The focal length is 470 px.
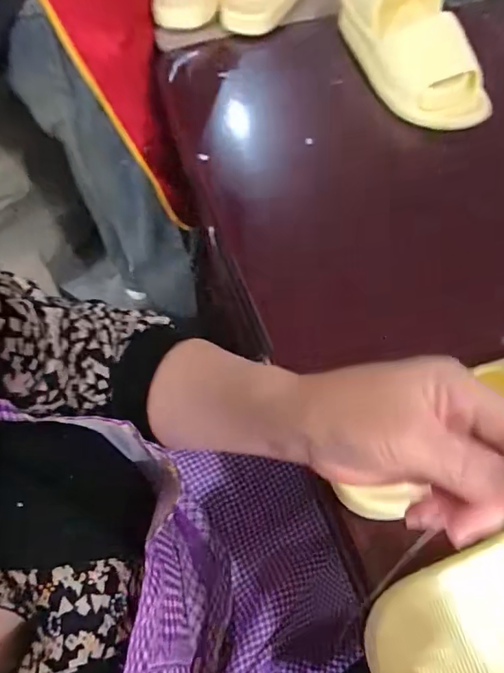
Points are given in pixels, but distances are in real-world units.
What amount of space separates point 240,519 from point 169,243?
51.5 centimetres

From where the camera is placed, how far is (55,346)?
0.949 feet

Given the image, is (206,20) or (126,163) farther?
(126,163)

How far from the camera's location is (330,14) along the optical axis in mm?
672

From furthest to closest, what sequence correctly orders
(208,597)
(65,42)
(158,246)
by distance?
1. (158,246)
2. (65,42)
3. (208,597)

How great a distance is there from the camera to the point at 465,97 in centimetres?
52.1

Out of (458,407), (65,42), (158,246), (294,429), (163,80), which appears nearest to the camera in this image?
(458,407)

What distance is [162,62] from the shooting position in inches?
25.63

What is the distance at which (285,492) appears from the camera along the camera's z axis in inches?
23.34

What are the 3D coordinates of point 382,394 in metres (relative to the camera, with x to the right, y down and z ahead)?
(0.060, 0.028, 0.209)

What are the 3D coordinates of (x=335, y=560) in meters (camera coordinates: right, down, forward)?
(0.108, 0.288, 0.572)

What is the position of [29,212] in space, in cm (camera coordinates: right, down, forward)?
(-47.7, -26.3, 109.6)

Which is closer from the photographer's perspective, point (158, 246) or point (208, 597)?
point (208, 597)

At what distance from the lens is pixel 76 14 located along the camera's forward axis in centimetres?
60.5

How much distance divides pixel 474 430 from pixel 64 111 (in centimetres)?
67.3

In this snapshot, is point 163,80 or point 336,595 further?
point 163,80

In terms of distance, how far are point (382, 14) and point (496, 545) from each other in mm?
624

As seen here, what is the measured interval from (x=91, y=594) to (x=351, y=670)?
430 mm

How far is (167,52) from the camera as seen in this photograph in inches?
25.43

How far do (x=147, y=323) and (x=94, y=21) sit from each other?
0.463 m

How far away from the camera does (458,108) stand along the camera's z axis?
523 mm

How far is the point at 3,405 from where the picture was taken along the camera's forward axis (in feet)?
0.857

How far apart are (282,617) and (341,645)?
0.253 ft
